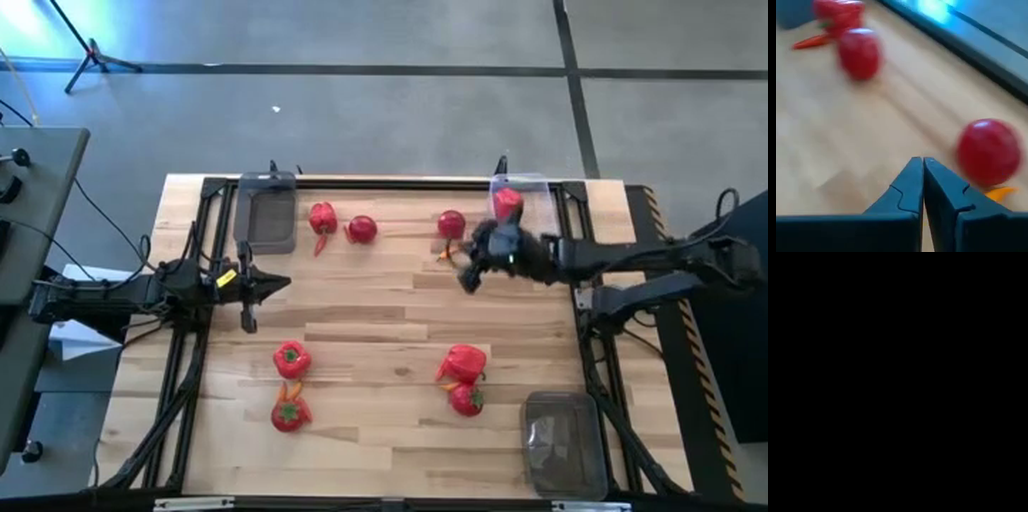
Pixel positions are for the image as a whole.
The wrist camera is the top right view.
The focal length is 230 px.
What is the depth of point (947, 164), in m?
0.266
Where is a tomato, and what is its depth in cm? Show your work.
Location: (989, 151)
Opposite edges: (973, 121), (1003, 181)
Size in pixels = √((1003 − 973)² + (181 − 121)²) = 67 px
Real size ≈ 6.6 cm
Depth = focal length × real size ÷ size in pixels = 230 × 6.6 ÷ 67 = 22.7 cm
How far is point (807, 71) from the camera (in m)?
0.349
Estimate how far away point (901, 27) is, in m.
0.415
